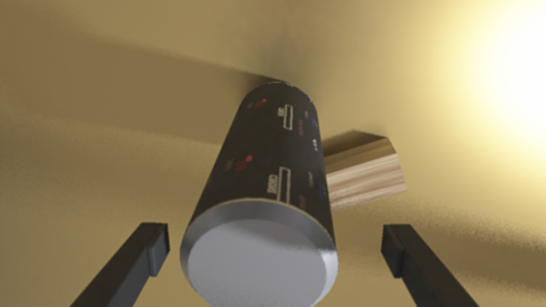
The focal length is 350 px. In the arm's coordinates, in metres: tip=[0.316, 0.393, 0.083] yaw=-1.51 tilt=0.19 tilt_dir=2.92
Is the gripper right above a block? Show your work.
Block: at (363, 175)
Spot straight below the gripper: (285, 119)
Error right in the picture ≈ 0.050 m
Error up in the picture ≈ -0.029 m
Picture right, in the arm's axes = (cos(yaw), sin(yaw)) = (cos(-1.51), sin(-1.51)) = (0.061, -0.998)
Picture up, in the arm's axes = (-sin(yaw), cos(yaw)) = (0.998, 0.061)
Move = error right · picture right + error up · picture up = 0.050 · (0.061, -0.998) + (-0.029) · (0.998, 0.061) = (-0.026, -0.052) m
Target = tip + move = (0.316, 0.393) + (-0.026, -0.052) = (0.290, 0.341) m
Distance to move = √((-0.026)² + (-0.052)²) = 0.058 m
Lined up (within 0.02 m)? 0.058 ≥ 0.02, so no
